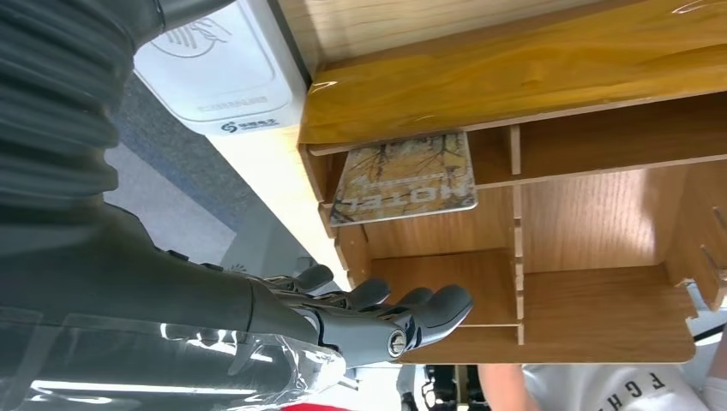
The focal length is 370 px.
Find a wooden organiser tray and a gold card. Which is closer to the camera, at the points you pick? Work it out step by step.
Wooden organiser tray: pixel (594, 227), depth ≈ 23.2 cm
Gold card: pixel (407, 179), depth ≈ 14.2 cm
Depths: 14.2 < 23.2
Answer: gold card
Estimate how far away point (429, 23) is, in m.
0.196
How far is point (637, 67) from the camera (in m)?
0.145
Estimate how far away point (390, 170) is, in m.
0.150
